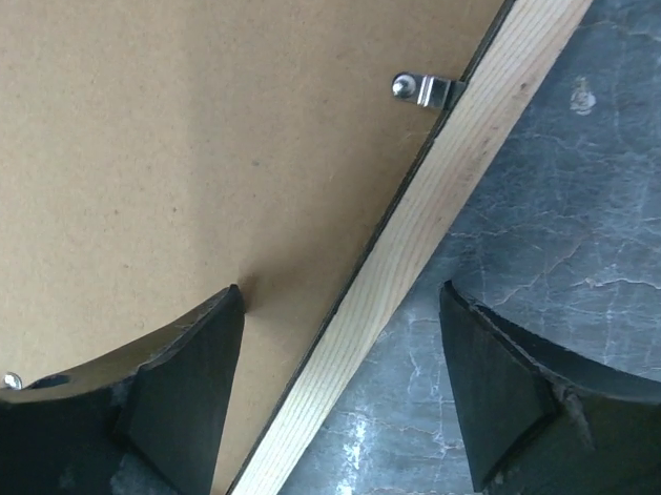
The side of the gripper that the metal clip @ column 432, row 90 is on is the right.
Looking through the camera, the metal clip @ column 432, row 90 is about 12.6 centimetres away.
